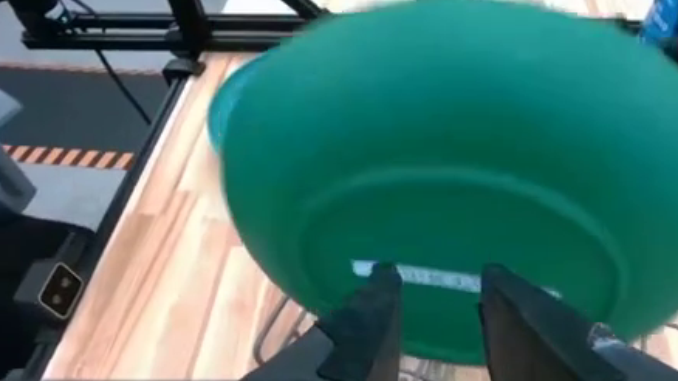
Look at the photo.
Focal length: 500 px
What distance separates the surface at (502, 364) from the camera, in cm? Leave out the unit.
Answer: 8.7
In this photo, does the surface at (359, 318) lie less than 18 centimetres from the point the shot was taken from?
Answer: Yep.
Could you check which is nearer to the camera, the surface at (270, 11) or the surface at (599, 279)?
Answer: surface at (599, 279)
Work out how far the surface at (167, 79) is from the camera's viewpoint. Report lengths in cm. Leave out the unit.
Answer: 77.3
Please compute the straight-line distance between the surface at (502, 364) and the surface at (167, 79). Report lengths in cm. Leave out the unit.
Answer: 76.5
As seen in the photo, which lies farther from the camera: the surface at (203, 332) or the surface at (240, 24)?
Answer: surface at (240, 24)
